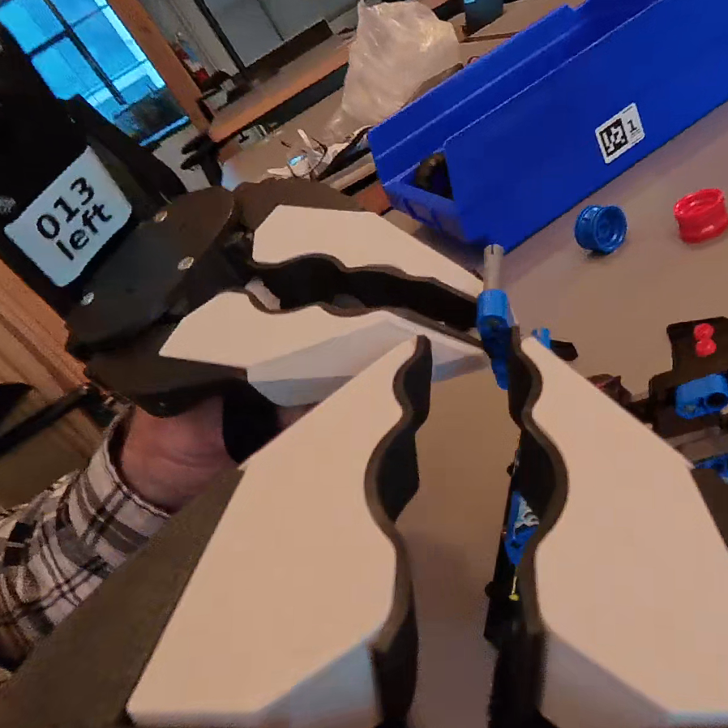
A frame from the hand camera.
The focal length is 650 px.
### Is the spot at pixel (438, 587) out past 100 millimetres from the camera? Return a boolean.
true

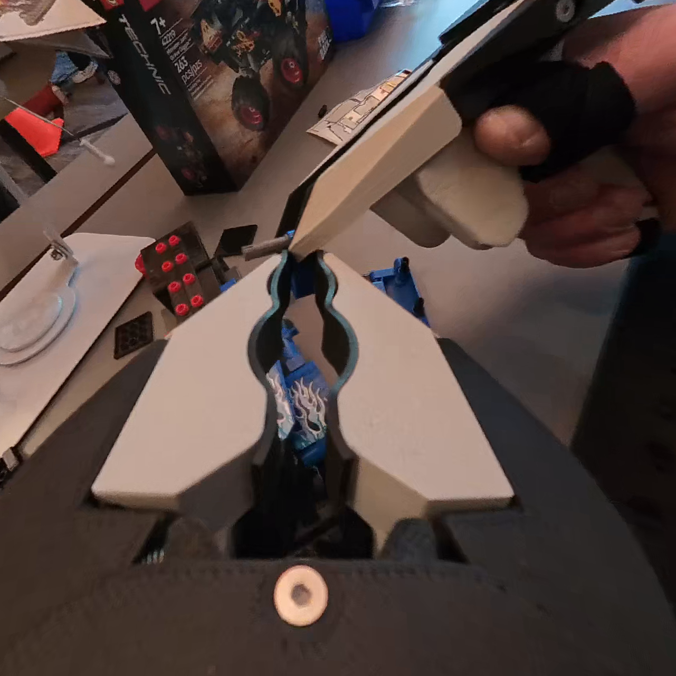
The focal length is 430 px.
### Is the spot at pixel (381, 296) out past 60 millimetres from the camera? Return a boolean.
true

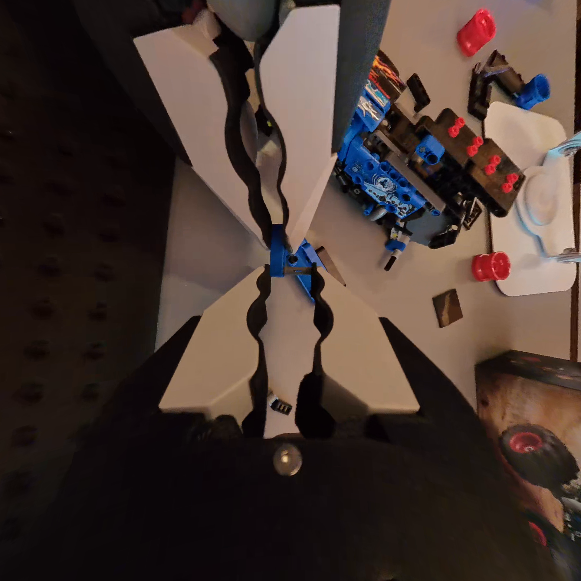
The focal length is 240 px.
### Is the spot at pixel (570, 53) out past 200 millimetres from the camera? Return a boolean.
true

